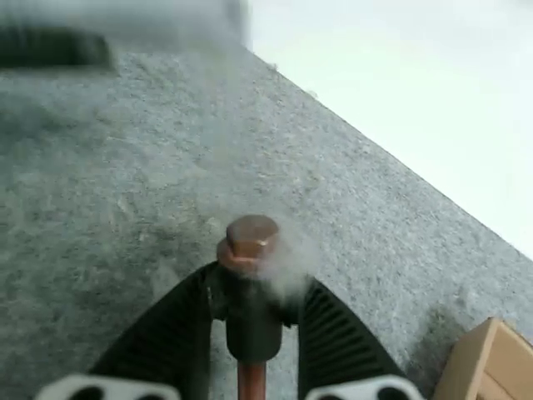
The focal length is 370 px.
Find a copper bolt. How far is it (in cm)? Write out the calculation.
Location: (251, 239)
Edge pixels: (227, 231), (269, 253)
Span in pixels = √((269 − 227)² + (253 − 231)²) = 47 px
Real span ≈ 1.5 cm
Distance = focal length × real span ÷ span in pixels = 370 × 1.5 ÷ 47 = 11.8 cm
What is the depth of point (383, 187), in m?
0.394
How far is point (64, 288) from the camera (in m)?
0.190
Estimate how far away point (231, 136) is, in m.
0.344
